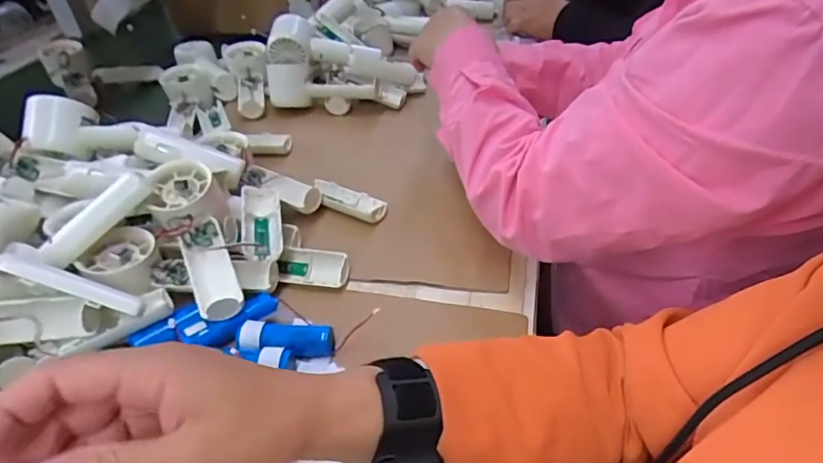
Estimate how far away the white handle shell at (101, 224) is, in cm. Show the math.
Edges: (45, 262), (145, 177)
Real size ≈ 10.4 cm
Size in the image = √((145 − 45)² + (262 − 177)²) = 131 px
Focal length ≈ 540 px
Depth = focal length × real size / size in the image = 540 × 10.4 / 131 = 42.9 cm
